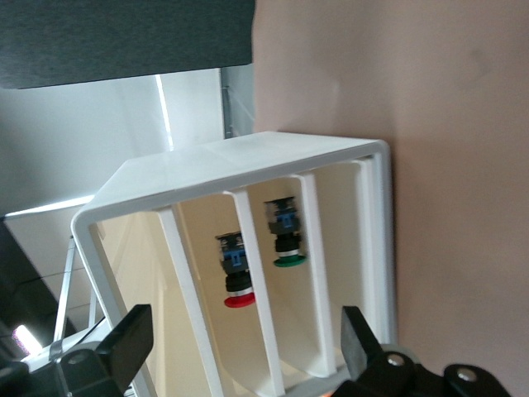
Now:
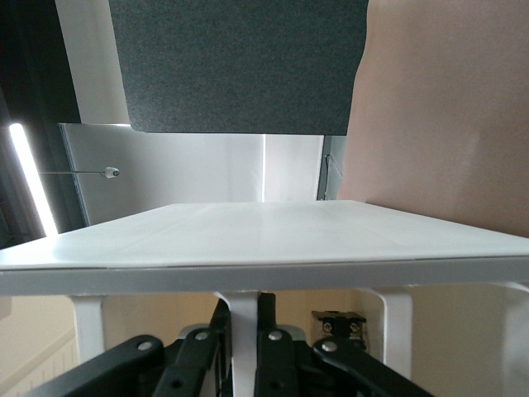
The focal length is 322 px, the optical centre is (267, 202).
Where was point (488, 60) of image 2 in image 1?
[337, 38]
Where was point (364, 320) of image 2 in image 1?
[293, 197]
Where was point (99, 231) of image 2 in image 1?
[124, 182]
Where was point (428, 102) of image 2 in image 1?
[309, 58]
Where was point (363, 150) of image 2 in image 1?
[269, 90]
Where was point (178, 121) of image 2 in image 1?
[57, 72]
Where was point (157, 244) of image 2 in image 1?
[180, 178]
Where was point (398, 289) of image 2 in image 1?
[307, 172]
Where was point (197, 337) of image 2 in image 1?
on the gripper
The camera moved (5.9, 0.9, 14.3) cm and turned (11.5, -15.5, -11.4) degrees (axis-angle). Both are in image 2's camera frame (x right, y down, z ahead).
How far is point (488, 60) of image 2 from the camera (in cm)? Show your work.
Same point in image 1: (337, 38)
Lens distortion: small
Corrected for the turn = (337, 38) rotated by (-11.5, 15.5, 11.4) degrees = (454, 125)
Parallax in y = 125 − 60 = 65 px
Pixels from centre = 125 − 202 = -77 px
Depth = (focal length × move down − pixels from centre × move ahead) / parallax = (322 × 0.9 − (-77) × 14.3) / 65 = (289.8 − (-1101.1)) / 65 = 1390.9 / 65 = 21.4 cm
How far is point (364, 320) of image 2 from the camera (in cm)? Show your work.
Same point in image 1: (293, 197)
Lens distortion: small
Corrected for the turn = (293, 197) rotated by (-11.5, 15.5, 11.4) degrees = (380, 279)
Parallax in y = 279 − 320 = -41 px
Pixels from centre = 279 − 202 = 77 px
Depth = (focal length × move down − pixels from centre × move ahead) / parallax = (322 × 0.9 − 77 × 14.3) / (-41) = (289.8 − 1101.1) / (-41) = -811.3 / (-41) = 19.8 cm
